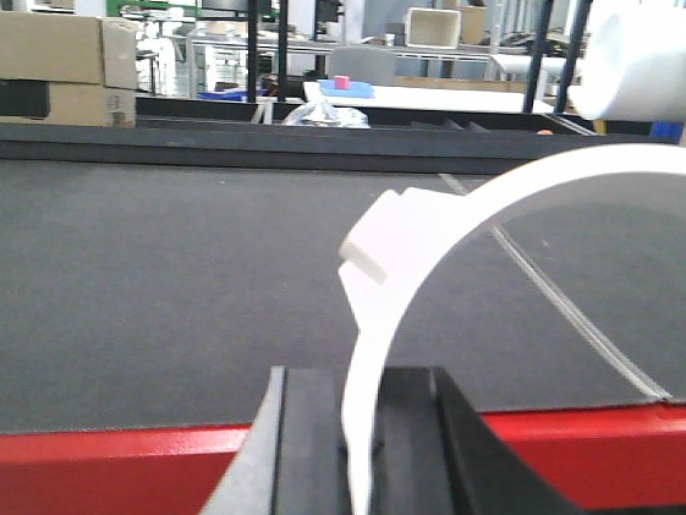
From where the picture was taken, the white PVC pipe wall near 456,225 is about 123 mm away.
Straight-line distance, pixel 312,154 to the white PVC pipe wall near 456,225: 1177 mm.
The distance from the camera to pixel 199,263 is 857 mm.
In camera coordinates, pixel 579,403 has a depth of 593 mm.
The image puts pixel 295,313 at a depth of 738 mm.
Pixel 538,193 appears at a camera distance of 128 mm.
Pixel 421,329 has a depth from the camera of 716 mm.
